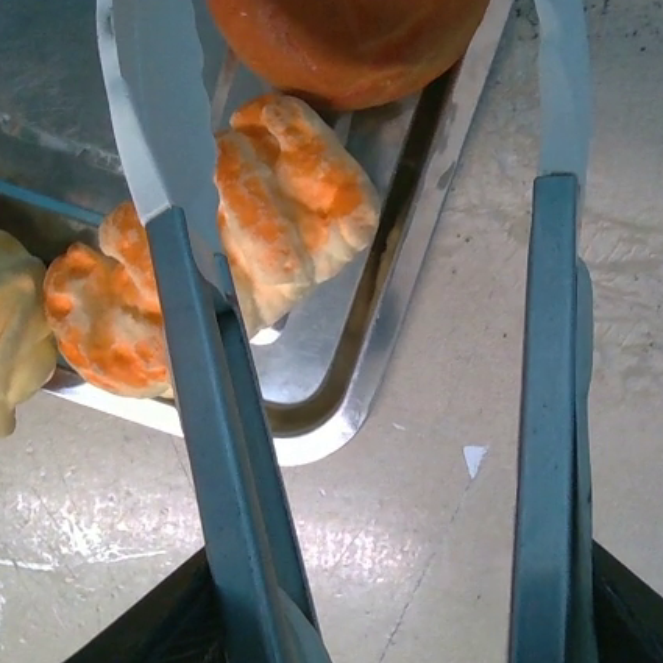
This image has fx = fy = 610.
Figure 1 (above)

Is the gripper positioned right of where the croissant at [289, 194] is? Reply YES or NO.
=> YES
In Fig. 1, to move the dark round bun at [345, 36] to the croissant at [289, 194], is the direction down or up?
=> down
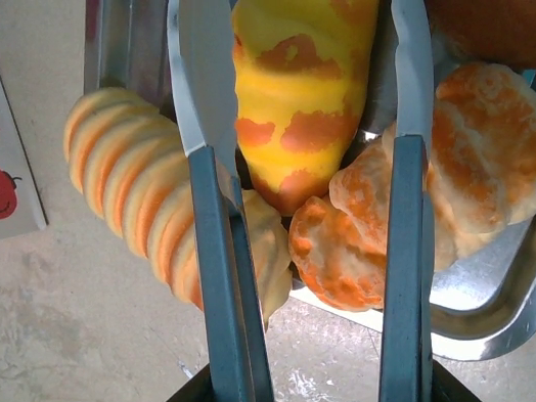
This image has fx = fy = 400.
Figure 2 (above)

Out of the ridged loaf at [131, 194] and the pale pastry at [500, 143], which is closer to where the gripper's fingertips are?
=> pale pastry
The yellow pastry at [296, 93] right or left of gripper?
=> left
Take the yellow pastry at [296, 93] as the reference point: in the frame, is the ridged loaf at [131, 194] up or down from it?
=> down
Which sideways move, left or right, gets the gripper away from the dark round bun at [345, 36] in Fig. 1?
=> right
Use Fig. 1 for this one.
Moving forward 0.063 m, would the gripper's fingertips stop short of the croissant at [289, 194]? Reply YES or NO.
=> YES
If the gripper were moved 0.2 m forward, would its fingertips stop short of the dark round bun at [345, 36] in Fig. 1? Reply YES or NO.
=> NO
